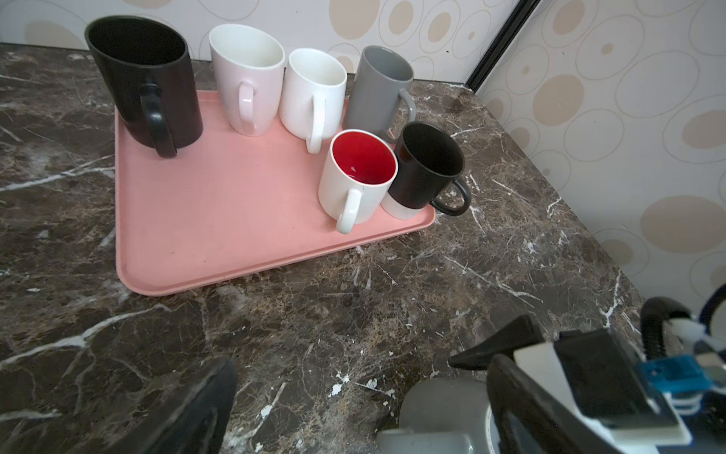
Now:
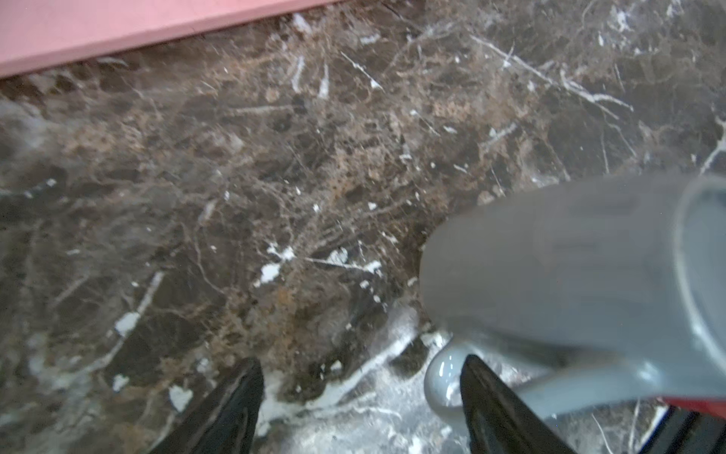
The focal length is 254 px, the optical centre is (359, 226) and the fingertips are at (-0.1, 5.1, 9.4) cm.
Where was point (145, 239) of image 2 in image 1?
[279, 362]
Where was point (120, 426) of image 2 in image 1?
out of view
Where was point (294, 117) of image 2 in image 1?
[353, 299]
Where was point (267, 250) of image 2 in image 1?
[335, 375]
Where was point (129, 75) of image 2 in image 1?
[282, 274]
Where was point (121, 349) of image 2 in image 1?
[261, 426]
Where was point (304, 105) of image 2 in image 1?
[358, 292]
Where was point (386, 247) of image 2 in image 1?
[398, 380]
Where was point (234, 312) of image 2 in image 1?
[317, 412]
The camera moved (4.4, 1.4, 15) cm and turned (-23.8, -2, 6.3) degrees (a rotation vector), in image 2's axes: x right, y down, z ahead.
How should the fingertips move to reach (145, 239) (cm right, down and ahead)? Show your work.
In image 1: (279, 362)
Lens distortion: small
With the camera's turn undone = (279, 362) rotated by (23.8, 2, -6.3) degrees = (306, 251)
Shift in x = 306 - 145 = 161 px
Pixels from centre = 306 - 359 = -53 px
Depth = (focal length * move right - pixels from centre * move ahead) / shift = (254 * 4.4 - (-53) * 15) / 161 = (1117.6 - (-795)) / 161 = 1912.6 / 161 = 11.9 cm
Right of the camera = (x - centre x) * depth / focal length = (145 - 359) * 11.9 / 254 = -10.0 cm
Down from the camera = (y - centre y) * depth / focal length = (239 - 226) * 11.9 / 254 = 0.6 cm
Offset = (right, down, depth) - fingertips = (-10.0, 0.6, 11.9) - (-0.1, 5.1, 9.4) = (-9.9, -4.5, 2.5) cm
If I closed now, would that point be between the fingertips? no
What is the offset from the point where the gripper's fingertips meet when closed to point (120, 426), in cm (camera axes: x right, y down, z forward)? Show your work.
In image 1: out of view, so can't triangulate
Depth ~ 10.8 cm
Right of the camera ~ -10.2 cm
Down from the camera ~ 8.0 cm
Offset = (right, down, depth) - fingertips = (-10.2, 8.0, 10.8) - (-0.1, 5.1, 9.4) = (-10.1, 2.9, 1.4) cm
If I closed now, would that point be between the fingertips? no
